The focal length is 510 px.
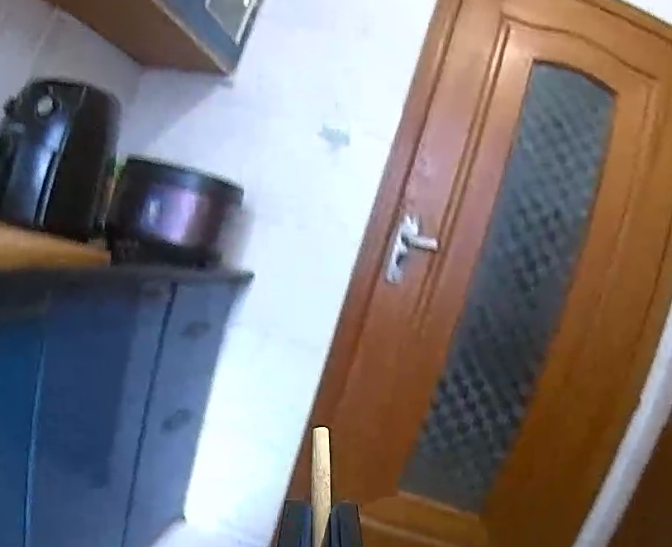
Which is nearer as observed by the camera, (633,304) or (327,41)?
(633,304)

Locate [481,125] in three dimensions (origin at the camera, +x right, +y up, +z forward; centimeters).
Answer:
(38.5, 41.1, 130.7)

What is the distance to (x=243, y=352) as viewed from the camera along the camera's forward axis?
1.382 meters

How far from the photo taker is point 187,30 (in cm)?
107.6

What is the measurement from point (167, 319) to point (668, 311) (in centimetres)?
128.7

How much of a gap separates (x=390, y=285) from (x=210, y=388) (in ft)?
1.880

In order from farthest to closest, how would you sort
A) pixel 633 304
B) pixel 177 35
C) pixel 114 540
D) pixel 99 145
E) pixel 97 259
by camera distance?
pixel 633 304
pixel 177 35
pixel 114 540
pixel 99 145
pixel 97 259

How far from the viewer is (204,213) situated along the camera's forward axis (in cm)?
111.9

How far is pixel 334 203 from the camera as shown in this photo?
4.449ft

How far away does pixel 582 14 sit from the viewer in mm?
1268

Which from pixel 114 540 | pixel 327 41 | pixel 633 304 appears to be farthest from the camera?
pixel 327 41

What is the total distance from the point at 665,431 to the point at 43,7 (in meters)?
1.828

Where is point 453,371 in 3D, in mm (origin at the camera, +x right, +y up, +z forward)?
(311, -251, 1310)

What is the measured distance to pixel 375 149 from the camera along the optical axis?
1.345 metres

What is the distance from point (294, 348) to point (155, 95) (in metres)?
0.872

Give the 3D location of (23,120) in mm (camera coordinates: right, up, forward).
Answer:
(-531, 296, 748)

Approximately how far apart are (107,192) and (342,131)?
0.662 metres

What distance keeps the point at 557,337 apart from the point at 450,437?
15.78 inches

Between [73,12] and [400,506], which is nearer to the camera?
[73,12]

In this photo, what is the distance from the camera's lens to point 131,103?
4.676 feet

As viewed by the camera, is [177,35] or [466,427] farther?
[466,427]

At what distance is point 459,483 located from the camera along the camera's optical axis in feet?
4.274

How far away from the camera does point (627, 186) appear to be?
4.091 ft
